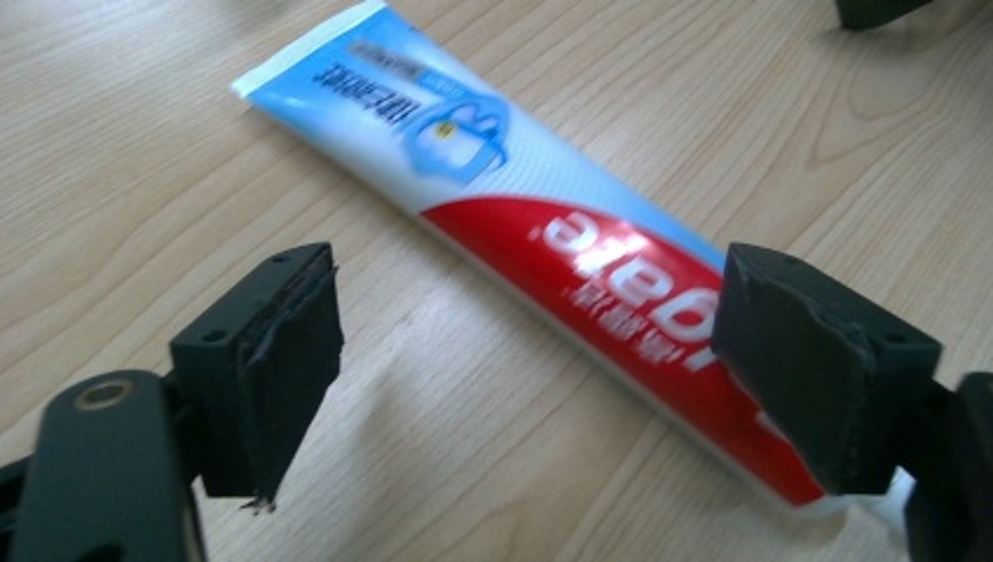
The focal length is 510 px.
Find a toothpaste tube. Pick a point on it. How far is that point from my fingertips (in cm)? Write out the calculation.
Where the fingertips would meet: at (541, 290), depth: about 11.2 cm
Toothpaste tube: at (364, 87), depth: about 14.5 cm
Forward = object depth - fingertip depth = 14.5 - 11.2 = 3.3 cm
Right of the fingertips: about -4.8 cm
Down from the fingertips: about -5.7 cm
Straight-line distance = sqrt(forward^2 + right^2 + down^2) = sqrt(3.3^2 + (-4.8)^2 + (-5.7)^2) = 8.1 cm
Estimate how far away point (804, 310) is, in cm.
7.3
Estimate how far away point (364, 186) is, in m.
0.157
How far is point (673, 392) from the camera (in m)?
0.116
